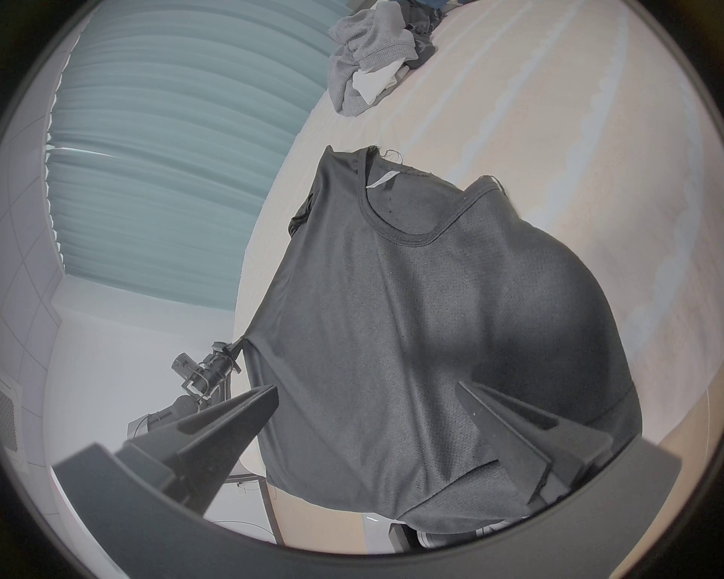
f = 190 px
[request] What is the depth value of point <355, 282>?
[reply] 19.6cm.
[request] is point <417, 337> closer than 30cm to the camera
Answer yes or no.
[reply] Yes.
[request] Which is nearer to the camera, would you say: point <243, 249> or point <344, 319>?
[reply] Point <344, 319>.
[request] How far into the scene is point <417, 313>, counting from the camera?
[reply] 13.1cm.
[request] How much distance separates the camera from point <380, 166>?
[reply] 19.6cm.
